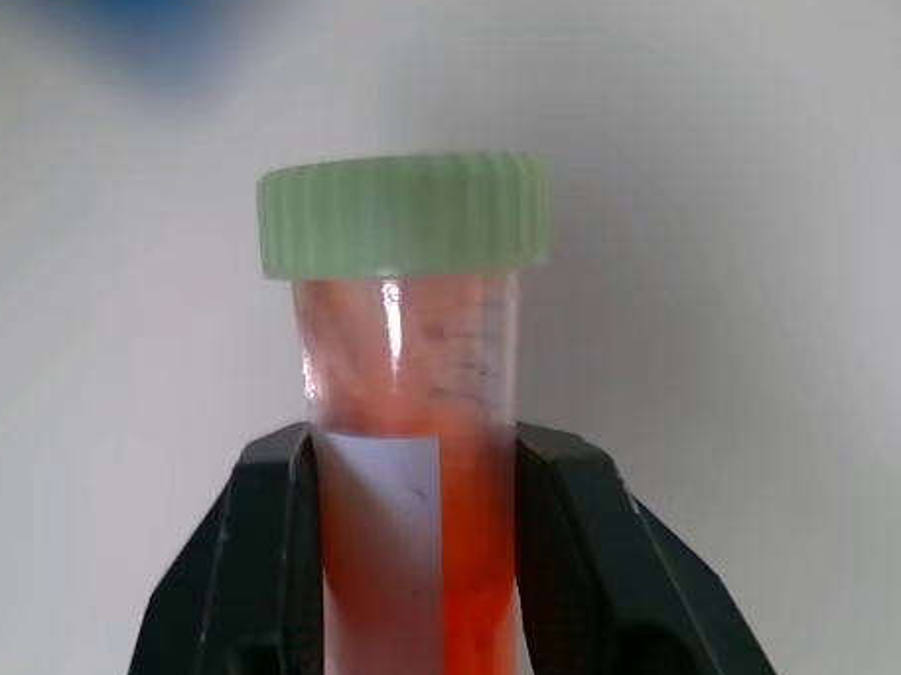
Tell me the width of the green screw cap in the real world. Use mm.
11 mm
